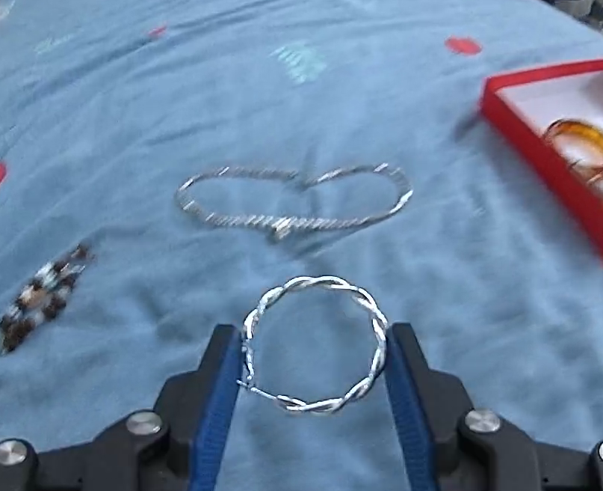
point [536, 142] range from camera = 33.6 cm
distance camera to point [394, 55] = 48.5 cm
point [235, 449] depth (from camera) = 22.8 cm
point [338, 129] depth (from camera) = 38.9 cm
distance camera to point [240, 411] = 24.1 cm
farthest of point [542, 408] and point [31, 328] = Point [31, 328]
